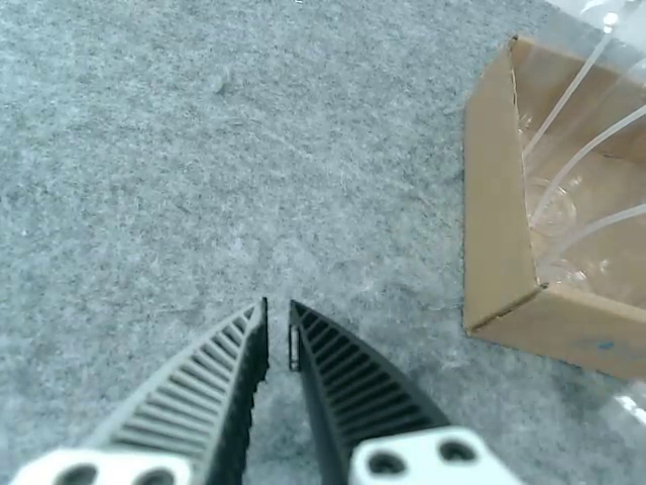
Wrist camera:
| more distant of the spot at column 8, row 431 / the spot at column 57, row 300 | the spot at column 57, row 300 |
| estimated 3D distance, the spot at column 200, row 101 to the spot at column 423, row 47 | 6.5 inches |
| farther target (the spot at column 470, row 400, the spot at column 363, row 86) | the spot at column 363, row 86 |
